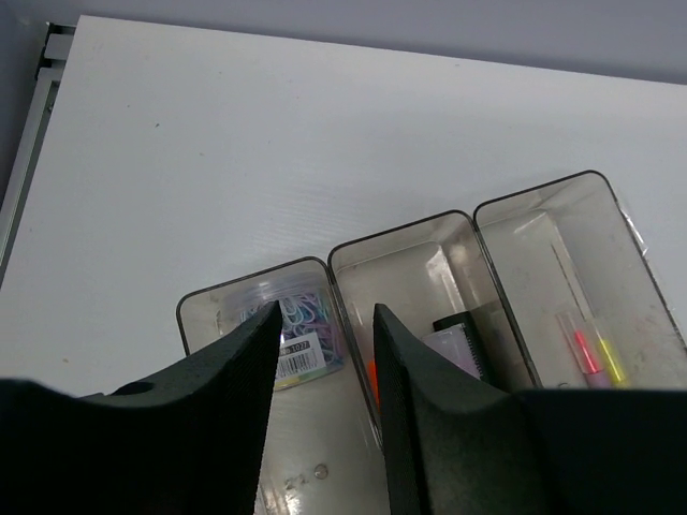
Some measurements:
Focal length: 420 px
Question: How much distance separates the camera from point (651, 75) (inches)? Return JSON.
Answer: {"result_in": 11.7}

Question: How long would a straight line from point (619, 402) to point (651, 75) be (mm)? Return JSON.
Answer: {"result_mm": 360}

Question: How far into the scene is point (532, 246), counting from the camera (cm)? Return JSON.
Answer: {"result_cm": 27.3}

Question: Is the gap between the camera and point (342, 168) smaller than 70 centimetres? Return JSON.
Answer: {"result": true}

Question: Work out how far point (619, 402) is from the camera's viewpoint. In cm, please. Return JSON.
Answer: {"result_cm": 3.3}

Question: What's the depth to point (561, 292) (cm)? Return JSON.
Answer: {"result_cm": 26.7}

